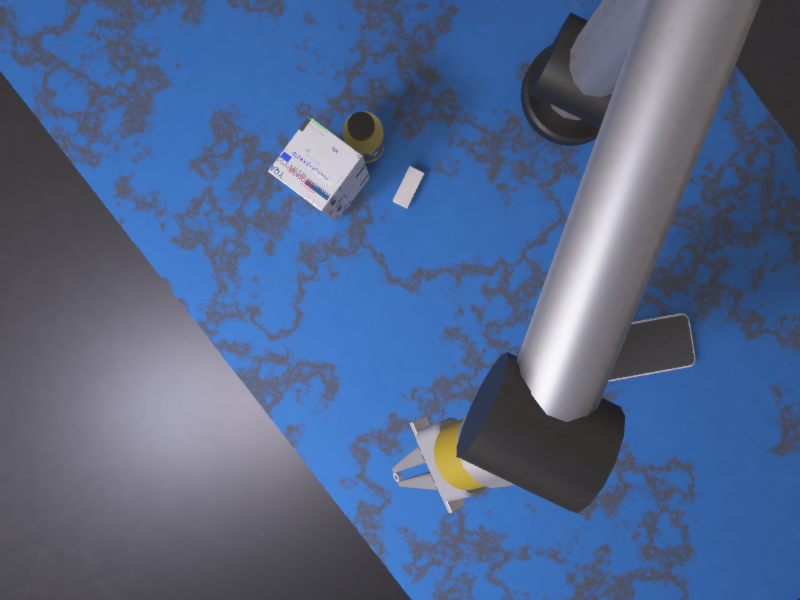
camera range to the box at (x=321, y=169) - 780 mm.
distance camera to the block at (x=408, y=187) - 955 mm.
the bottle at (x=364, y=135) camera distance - 839 mm.
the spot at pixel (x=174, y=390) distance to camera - 1724 mm.
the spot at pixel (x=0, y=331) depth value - 1719 mm.
